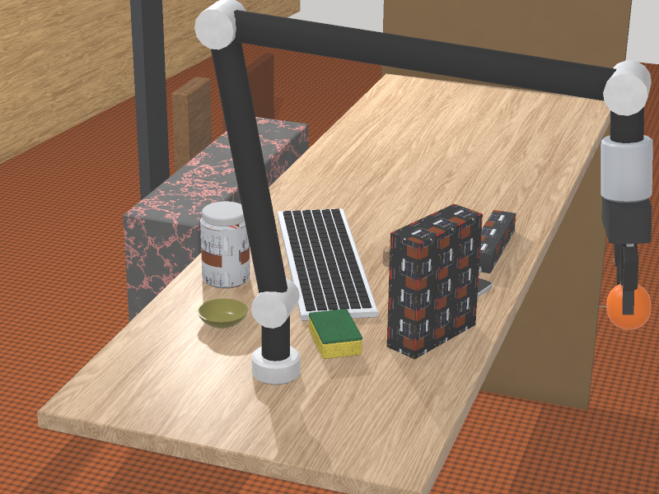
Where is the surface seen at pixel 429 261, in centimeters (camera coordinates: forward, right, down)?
(209.6, 15.5, 2.2)

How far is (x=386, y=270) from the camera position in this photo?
244.0 centimetres

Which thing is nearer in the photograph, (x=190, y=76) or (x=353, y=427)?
(x=353, y=427)

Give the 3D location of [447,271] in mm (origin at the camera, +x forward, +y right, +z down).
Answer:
(2142, 187, 39)

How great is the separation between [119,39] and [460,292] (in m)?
3.95

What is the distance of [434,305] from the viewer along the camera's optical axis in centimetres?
214.3

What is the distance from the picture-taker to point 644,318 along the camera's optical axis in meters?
1.87

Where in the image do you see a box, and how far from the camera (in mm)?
(433, 280), 2120 mm

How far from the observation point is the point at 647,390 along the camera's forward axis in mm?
3781

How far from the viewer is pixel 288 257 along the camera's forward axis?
2.46 meters

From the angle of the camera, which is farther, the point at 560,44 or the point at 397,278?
the point at 560,44

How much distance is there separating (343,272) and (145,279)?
103.1cm

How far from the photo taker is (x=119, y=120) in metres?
5.74

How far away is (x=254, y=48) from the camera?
6.71 metres

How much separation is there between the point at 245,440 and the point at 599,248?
5.808ft

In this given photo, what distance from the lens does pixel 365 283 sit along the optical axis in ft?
7.74

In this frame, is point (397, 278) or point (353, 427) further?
point (397, 278)

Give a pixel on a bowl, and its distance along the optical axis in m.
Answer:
(222, 312), 2.274 m

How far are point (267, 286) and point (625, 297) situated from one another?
0.53 m
